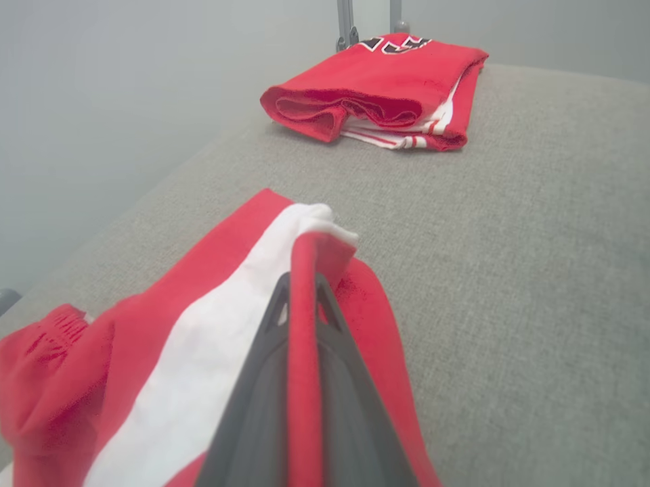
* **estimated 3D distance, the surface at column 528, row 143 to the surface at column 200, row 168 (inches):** 12
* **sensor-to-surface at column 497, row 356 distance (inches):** 6
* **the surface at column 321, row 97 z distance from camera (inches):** 12
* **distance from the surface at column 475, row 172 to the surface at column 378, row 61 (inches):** 7
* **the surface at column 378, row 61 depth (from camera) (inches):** 14
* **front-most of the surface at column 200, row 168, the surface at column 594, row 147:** surface at column 594, row 147
